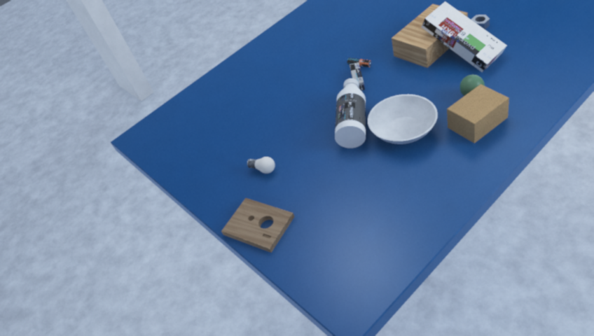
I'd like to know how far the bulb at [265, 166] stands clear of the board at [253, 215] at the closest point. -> 6.0 centimetres
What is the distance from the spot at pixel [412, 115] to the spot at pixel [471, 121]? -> 12.6 centimetres
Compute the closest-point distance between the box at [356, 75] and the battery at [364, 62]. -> 0.7 centimetres
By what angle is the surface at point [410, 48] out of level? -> 89 degrees
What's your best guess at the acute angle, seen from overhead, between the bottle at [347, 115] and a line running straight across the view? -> 85 degrees
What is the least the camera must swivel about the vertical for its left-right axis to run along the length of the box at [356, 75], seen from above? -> 87 degrees
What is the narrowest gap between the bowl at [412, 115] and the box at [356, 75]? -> 8.9 centimetres
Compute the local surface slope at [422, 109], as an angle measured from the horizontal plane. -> 51 degrees
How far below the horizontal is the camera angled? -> 45 degrees
